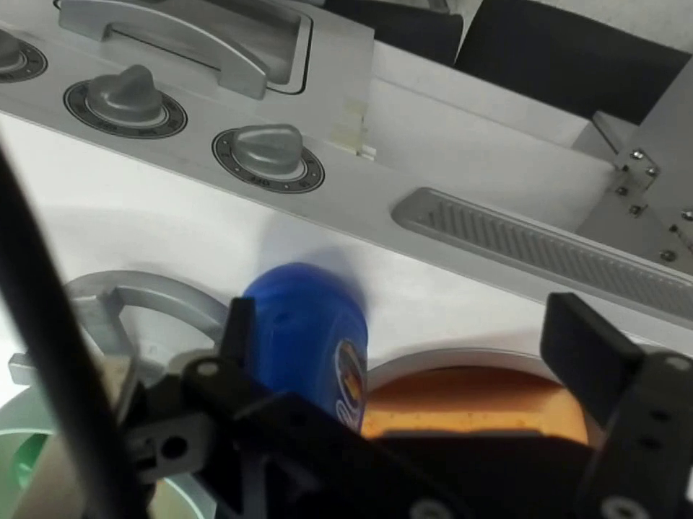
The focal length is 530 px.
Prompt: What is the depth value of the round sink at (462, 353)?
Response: 26.6 centimeters

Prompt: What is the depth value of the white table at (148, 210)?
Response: 23.4 centimeters

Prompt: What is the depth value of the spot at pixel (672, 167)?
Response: 41.3 centimeters

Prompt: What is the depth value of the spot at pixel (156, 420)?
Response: 10.7 centimeters

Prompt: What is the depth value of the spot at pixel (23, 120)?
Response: 21.3 centimeters

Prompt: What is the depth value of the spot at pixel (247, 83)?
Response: 31.0 centimeters

